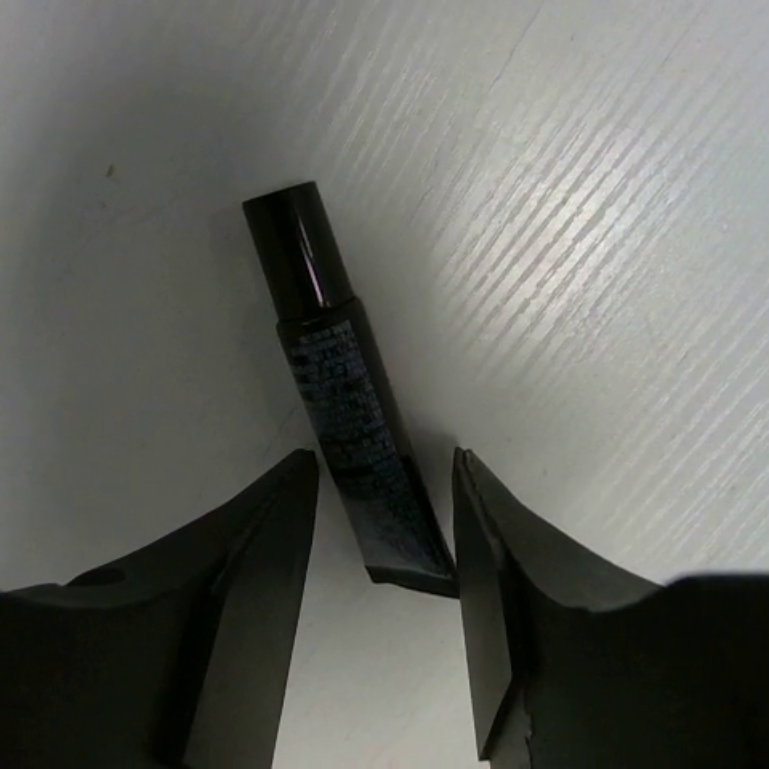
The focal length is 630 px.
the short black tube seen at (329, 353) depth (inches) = 5
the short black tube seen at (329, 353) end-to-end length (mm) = 93
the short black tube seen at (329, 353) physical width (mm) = 17
